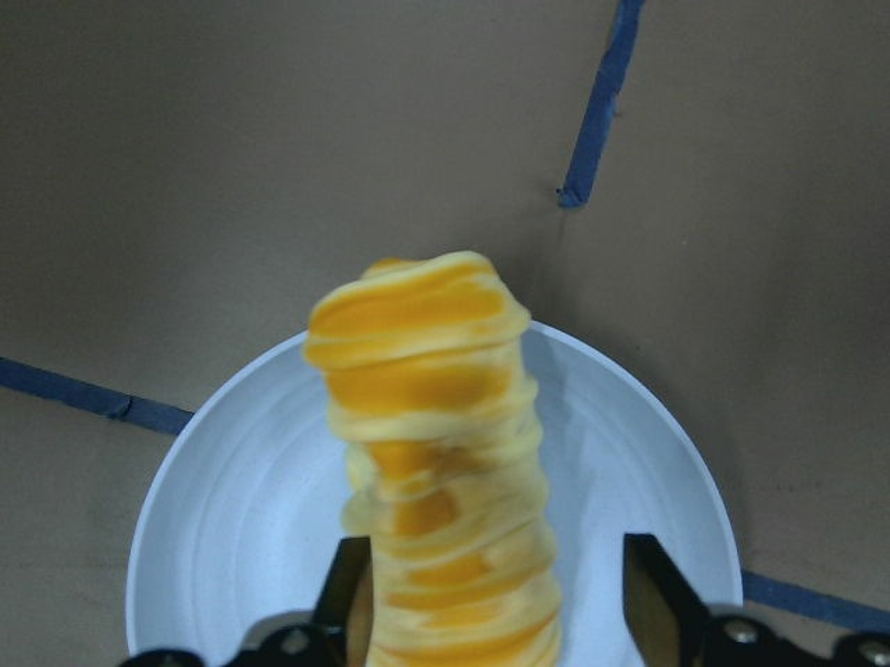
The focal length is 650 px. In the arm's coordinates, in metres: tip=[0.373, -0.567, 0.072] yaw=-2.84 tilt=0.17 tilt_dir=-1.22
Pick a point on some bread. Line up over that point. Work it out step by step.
Bread: at (438, 457)
Spot straight below the gripper: (492, 550)
Gap right in the image ≈ -0.014 m
Gap up in the image ≈ 0.025 m
Image right, in the arm's axes = (cos(yaw), sin(yaw)) = (cos(-2.84), sin(-2.84)) = (-0.955, -0.297)
Image up, in the arm's axes = (-sin(yaw), cos(yaw)) = (0.297, -0.955)
Move = gap right * image right + gap up * image up = -0.014 * (-0.955, -0.297) + 0.025 * (0.297, -0.955) = (0.021, -0.020) m
New position = tip + move = (0.373, -0.567) + (0.021, -0.020) = (0.394, -0.587) m
Distance to move = sqrt(0.021^2 + (-0.020)^2) = 0.029 m
Lined up before the move (within 0.02 m)? 0.029 >= 0.02, so no
